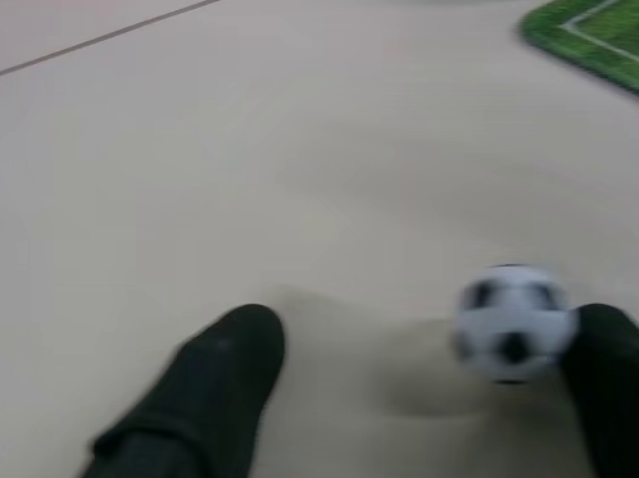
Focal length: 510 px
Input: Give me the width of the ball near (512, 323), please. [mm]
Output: 21 mm
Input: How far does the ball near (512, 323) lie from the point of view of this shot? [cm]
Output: 8.9 cm
